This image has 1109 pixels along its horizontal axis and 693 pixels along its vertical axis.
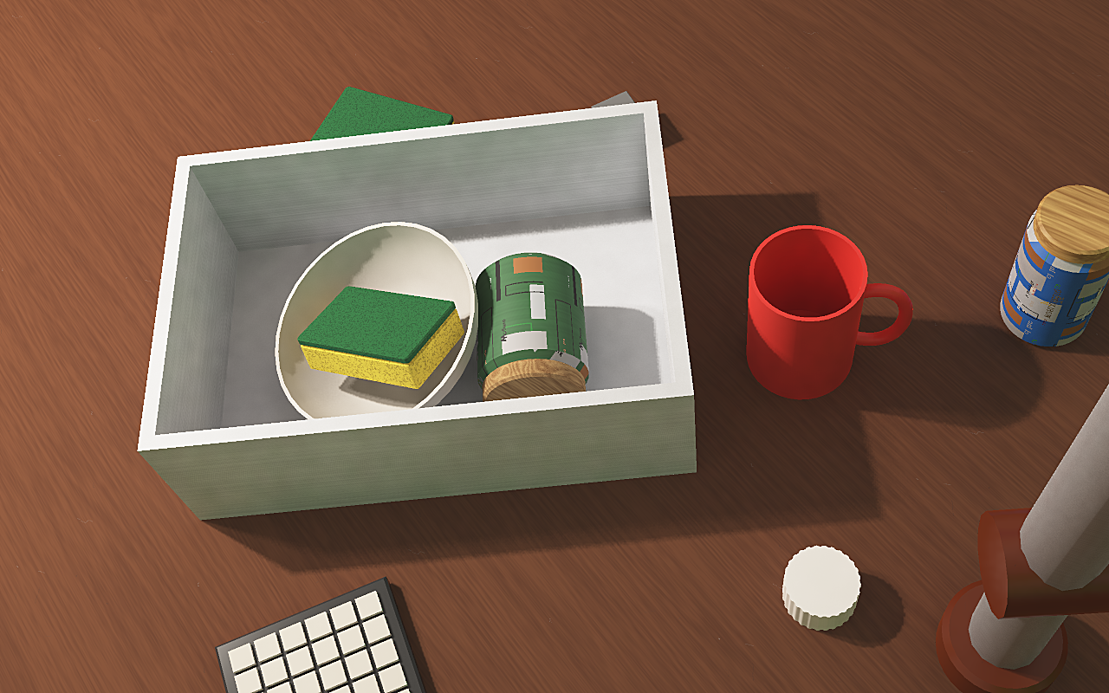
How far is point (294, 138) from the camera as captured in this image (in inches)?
44.82

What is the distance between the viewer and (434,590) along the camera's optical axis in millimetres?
897

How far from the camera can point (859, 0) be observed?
114.7 centimetres

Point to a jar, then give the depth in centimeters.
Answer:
(1059,268), 85.4 centimeters

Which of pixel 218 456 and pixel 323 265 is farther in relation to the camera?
pixel 323 265

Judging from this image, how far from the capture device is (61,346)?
1.05 m

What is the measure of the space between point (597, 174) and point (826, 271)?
0.680ft

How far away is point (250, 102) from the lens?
3.831ft

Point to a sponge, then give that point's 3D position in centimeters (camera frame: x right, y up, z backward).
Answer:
[382,336], at (-12.8, 0.7, -92.2)

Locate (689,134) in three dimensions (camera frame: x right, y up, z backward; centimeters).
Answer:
(11.8, 18.6, -108.8)

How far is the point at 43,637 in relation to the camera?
2.993ft

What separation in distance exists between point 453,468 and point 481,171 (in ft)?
0.83

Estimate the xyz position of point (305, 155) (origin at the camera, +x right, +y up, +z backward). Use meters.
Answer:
(-0.195, 0.150, -0.971)

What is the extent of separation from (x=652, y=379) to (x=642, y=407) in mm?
134

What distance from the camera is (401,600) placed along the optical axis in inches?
35.25

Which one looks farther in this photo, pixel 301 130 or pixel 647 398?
pixel 301 130

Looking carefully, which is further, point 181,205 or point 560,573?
point 181,205

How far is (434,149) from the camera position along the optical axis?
97.2cm

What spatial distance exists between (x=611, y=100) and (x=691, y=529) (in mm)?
390
